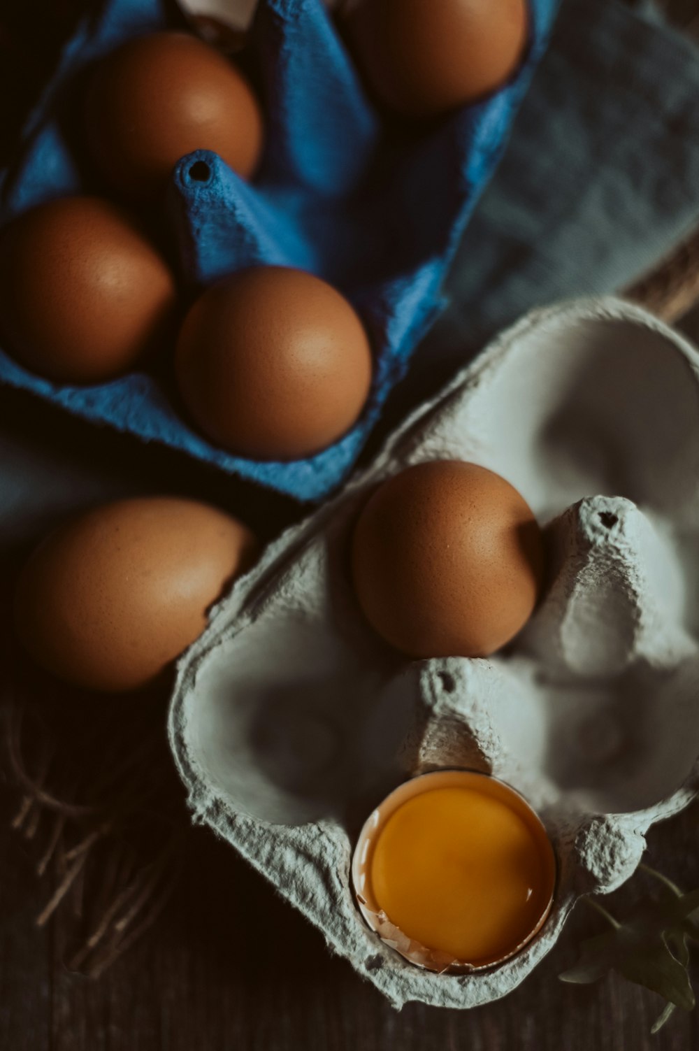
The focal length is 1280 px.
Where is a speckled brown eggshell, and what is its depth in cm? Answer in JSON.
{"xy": [126, 587], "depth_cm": 28.2}
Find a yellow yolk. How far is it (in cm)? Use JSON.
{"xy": [463, 867], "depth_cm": 26.8}
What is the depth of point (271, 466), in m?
0.305
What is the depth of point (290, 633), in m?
0.297
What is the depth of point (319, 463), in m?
0.306
